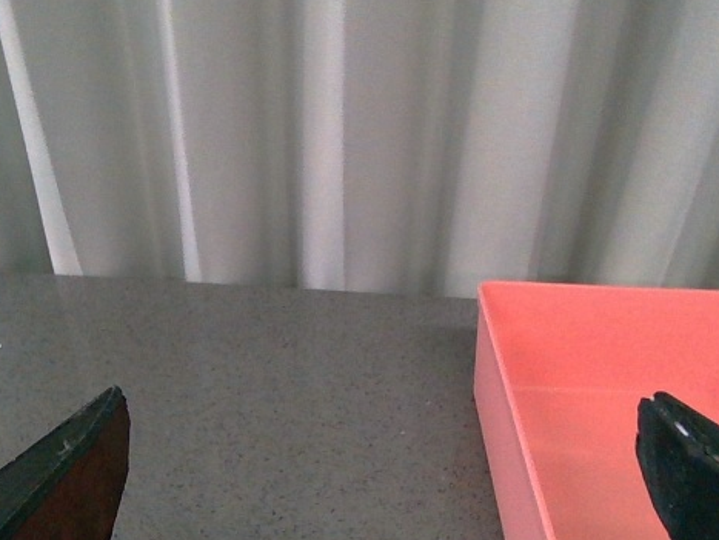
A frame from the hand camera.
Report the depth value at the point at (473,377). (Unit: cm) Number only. 56.9
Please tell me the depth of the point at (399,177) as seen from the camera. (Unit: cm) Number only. 64.5
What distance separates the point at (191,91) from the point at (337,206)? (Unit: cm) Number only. 18.5
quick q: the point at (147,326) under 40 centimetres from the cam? nope
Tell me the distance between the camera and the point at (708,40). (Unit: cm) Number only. 54.3
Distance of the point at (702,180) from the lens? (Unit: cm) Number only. 59.9
